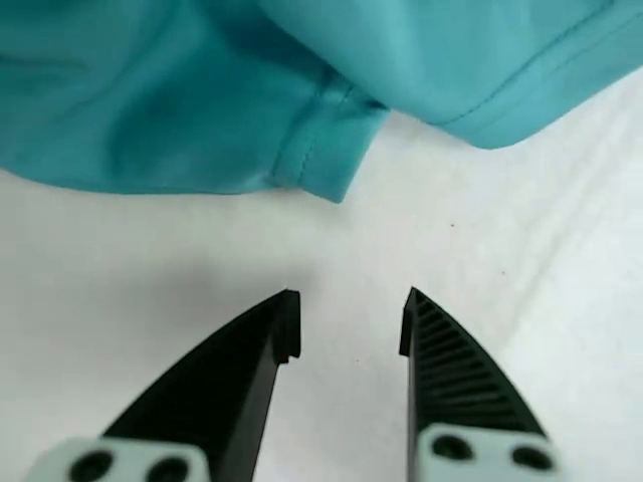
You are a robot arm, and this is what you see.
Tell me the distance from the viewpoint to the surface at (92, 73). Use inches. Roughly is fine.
5 inches.
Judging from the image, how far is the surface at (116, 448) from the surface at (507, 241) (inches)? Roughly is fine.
5 inches.
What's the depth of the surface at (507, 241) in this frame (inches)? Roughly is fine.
6 inches.
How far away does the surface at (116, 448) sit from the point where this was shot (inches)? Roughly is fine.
3 inches.
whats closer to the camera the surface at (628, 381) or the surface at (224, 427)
The surface at (224, 427).
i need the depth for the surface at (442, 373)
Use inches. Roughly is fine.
4 inches.
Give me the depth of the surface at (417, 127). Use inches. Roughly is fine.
5 inches.
